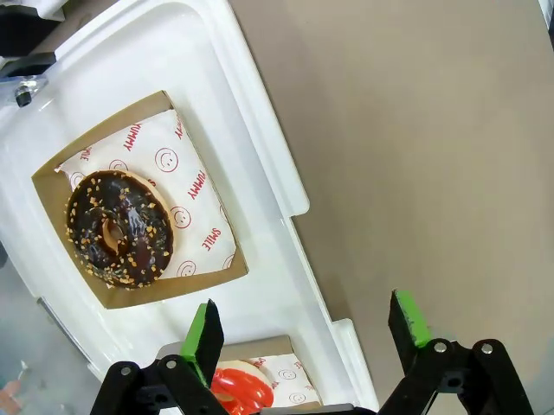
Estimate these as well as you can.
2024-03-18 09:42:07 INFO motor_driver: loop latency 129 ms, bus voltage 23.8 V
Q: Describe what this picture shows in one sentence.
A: A black gripper with green-tipped fingers is above a white tray holding a chocolate donut with sprinkles and a red-topped donut, each in a paper-lined cardboard container.
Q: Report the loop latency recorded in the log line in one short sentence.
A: The loop latency was 129 ms.
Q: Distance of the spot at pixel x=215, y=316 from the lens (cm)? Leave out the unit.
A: 13.9
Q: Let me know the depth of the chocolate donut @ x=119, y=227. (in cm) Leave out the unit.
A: 20.6
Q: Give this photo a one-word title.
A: Donuts
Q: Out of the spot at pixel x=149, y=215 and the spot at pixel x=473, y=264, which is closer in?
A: spot at pixel x=149, y=215
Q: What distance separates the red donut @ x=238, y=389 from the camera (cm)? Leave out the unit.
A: 25.9
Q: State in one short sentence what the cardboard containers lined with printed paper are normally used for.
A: They are used for holding and serving food.
